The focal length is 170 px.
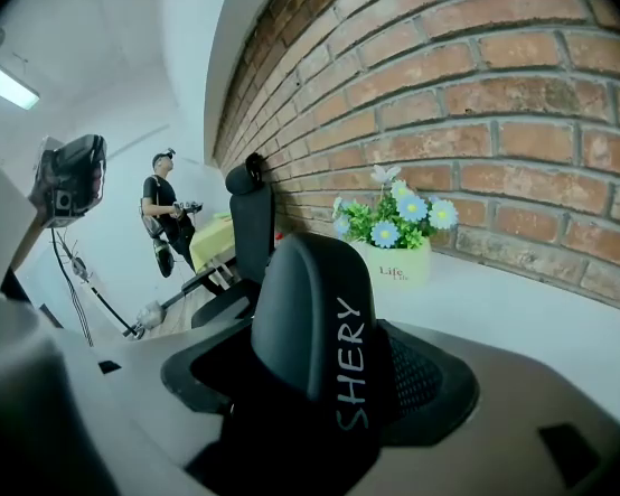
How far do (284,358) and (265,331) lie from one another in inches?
0.74

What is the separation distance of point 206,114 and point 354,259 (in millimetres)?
1097

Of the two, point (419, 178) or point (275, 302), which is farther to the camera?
point (419, 178)

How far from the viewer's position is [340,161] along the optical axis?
0.393 m

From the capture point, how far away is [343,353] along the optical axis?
82 mm

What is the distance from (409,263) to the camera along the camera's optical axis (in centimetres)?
25.1

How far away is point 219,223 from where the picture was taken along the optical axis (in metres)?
1.416

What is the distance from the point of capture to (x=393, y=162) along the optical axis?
0.287 m

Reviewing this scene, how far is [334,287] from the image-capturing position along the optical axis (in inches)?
3.95

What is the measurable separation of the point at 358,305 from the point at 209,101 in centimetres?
100.2

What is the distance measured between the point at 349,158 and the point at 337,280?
35.8 centimetres

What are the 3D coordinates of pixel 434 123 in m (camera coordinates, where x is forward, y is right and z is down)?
(0.187, 0.194, -0.190)

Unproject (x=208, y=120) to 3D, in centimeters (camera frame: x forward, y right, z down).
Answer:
(76.2, -60.6, -74.9)

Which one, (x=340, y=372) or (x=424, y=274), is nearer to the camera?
(x=340, y=372)

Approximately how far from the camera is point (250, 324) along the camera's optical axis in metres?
0.105

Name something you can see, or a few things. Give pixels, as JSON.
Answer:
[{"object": "wall", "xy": [535, 87]}]

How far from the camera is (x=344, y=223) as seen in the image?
11.14 inches

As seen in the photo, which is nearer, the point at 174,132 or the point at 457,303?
the point at 457,303
